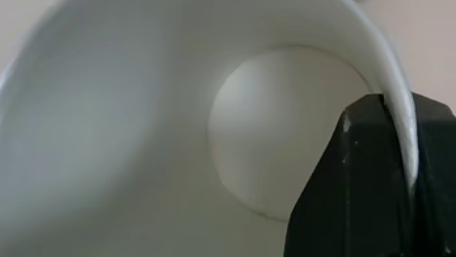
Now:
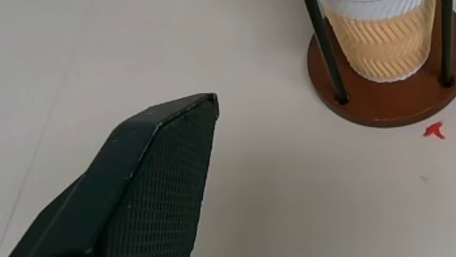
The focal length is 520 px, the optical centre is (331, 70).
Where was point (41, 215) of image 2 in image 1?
on the gripper
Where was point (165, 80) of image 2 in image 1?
out of view
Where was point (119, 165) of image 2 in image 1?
on the gripper
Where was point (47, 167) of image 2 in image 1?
out of view
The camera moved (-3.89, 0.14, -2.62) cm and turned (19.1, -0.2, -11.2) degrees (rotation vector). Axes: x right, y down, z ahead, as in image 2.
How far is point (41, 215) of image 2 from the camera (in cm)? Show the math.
Same point in image 1: it moves with the camera, so can't triangulate
Depth ≈ 6.5 cm
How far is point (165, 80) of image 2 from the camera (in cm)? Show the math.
Same point in image 1: out of view, so can't triangulate
Depth ≈ 34.1 cm
